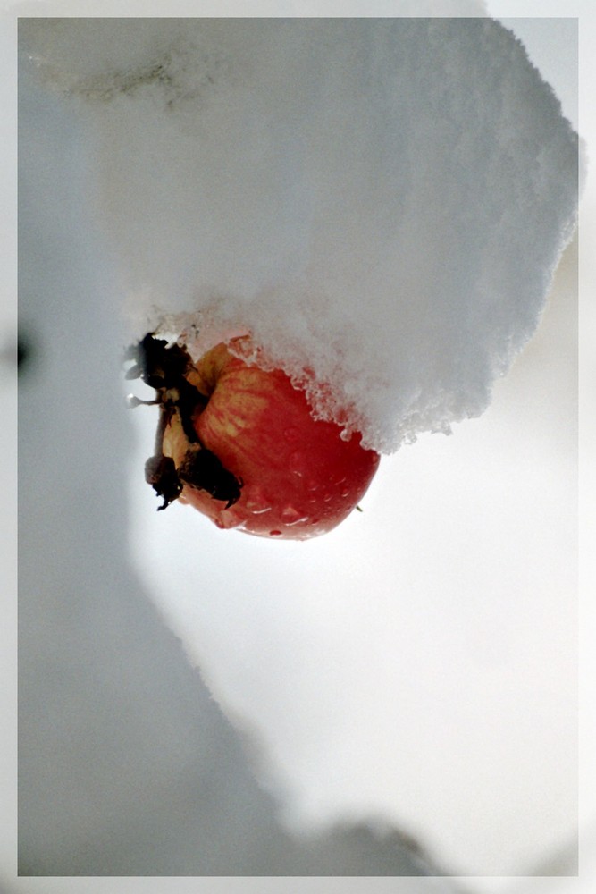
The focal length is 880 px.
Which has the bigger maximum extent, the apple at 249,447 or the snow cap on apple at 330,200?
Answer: snow cap on apple
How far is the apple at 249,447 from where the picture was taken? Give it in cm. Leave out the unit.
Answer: 22.1
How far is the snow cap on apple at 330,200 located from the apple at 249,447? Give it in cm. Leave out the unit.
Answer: 6.5
